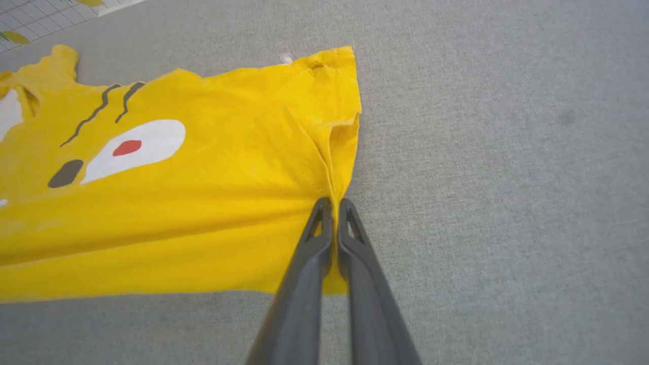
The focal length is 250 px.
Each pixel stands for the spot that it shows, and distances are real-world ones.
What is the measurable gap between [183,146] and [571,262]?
0.270 m

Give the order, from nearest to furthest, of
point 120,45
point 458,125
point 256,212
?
point 256,212, point 458,125, point 120,45

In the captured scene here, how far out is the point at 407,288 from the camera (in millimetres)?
153

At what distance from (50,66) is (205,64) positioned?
0.186 metres

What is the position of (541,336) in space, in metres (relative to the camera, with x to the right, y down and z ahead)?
(0.124, 0.088, 0.137)

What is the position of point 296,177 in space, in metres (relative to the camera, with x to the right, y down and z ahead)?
(-0.017, -0.003, 0.157)

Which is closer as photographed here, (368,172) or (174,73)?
(368,172)

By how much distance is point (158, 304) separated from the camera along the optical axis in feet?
0.568

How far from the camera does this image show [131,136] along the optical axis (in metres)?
0.203

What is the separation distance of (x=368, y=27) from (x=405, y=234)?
7.40 inches

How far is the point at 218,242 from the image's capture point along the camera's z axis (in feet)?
0.517

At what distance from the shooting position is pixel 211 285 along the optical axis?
0.159 metres

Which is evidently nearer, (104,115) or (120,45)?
(104,115)

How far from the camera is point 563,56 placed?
19.8 centimetres

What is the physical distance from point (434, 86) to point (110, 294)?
28.0cm

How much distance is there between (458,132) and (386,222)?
8.6 cm

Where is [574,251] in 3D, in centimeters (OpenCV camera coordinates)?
(15.4, 4.2, 14.7)

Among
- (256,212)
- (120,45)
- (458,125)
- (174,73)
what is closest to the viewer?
(256,212)

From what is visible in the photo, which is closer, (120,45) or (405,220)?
(405,220)

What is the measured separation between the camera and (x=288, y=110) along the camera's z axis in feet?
0.549

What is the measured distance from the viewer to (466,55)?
0.203 m

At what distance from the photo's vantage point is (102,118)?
0.220 metres

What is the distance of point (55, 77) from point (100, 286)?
0.242 metres
